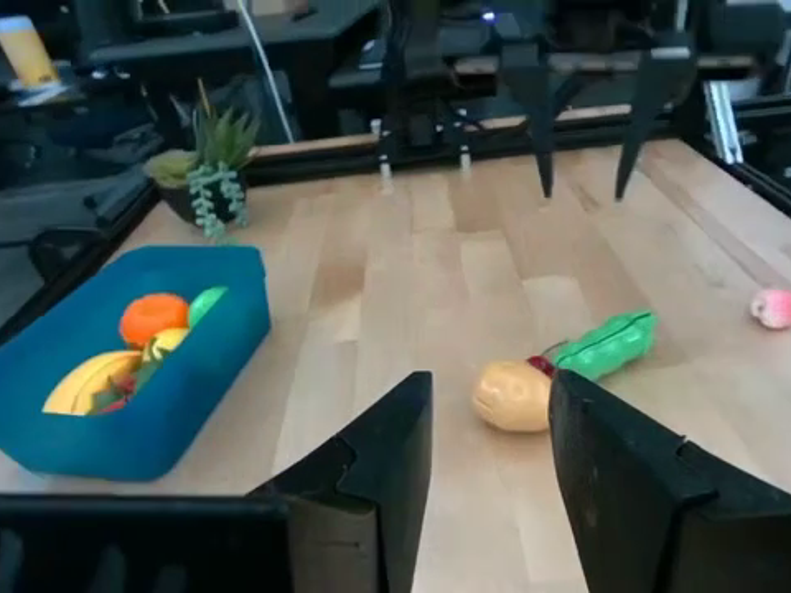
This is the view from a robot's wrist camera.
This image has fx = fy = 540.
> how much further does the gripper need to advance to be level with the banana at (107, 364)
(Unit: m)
approx. 0.239 meters
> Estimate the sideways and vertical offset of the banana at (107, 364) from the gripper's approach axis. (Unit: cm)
left 24.9 centimeters, then down 11.4 centimeters
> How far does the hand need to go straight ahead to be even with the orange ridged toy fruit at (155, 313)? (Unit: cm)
approx. 28.5 centimeters
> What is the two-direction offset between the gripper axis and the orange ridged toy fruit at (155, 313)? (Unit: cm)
left 23.4 centimeters, then down 9.3 centimeters
